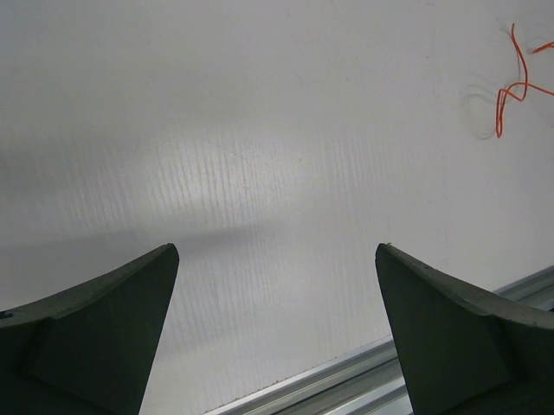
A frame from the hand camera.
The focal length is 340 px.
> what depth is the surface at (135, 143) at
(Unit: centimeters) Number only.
19.5
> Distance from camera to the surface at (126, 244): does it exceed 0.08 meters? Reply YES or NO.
YES.
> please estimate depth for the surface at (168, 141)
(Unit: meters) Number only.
0.202
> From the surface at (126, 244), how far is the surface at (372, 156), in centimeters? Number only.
18.6
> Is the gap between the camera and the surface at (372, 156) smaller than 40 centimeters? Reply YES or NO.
YES.
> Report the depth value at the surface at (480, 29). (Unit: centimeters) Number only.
30.7
